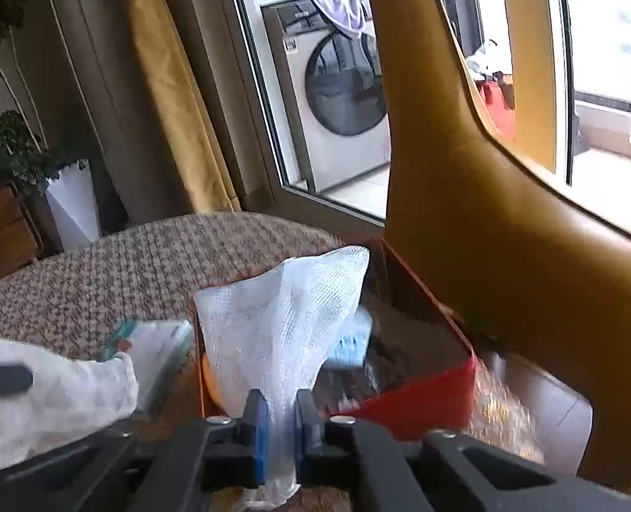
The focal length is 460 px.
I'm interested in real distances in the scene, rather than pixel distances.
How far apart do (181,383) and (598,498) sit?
0.38m

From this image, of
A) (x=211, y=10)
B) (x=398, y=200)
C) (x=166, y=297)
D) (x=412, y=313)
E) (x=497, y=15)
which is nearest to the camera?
(x=412, y=313)

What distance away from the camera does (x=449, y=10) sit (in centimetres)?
221.0

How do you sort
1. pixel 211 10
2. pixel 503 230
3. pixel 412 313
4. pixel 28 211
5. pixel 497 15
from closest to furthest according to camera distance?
pixel 412 313 → pixel 503 230 → pixel 211 10 → pixel 28 211 → pixel 497 15

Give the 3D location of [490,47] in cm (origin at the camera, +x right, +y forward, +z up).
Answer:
(100.8, 230.1, 120.7)

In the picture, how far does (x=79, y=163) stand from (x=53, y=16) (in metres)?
0.63

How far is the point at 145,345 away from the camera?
407 mm

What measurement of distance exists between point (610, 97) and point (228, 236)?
2.14 meters

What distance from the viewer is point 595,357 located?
50.9 cm

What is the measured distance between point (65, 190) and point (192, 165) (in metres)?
0.53

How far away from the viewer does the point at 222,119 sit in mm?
1615

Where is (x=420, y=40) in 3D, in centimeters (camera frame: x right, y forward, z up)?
(16.3, 63.5, 33.0)

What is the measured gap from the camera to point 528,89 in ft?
2.46

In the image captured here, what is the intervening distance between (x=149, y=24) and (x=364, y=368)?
151.3 cm

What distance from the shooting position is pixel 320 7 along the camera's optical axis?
1613 mm

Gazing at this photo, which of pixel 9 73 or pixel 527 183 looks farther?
pixel 9 73

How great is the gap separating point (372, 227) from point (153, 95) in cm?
89.0

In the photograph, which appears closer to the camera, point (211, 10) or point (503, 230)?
point (503, 230)

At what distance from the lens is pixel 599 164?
1.84m

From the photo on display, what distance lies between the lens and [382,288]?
427mm

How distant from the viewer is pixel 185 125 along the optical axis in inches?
61.73

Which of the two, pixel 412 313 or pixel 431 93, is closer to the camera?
pixel 412 313

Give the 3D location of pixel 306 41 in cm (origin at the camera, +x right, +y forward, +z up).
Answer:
(-2.3, 166.1, 84.4)
